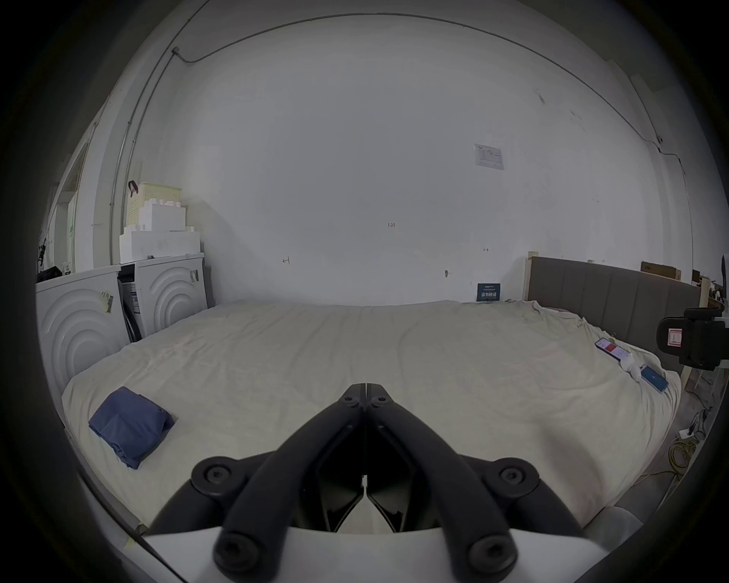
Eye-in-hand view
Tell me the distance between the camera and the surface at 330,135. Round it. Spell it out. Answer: One hundred ten centimetres.
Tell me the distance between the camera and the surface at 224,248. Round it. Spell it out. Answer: One hundred twenty-six centimetres.
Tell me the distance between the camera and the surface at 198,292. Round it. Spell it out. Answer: One hundred twelve centimetres.
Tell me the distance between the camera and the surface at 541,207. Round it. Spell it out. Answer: One hundred twelve centimetres.
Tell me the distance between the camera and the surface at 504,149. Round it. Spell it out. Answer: One hundred five centimetres.
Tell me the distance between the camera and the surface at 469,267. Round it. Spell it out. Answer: One hundred twenty-three centimetres.
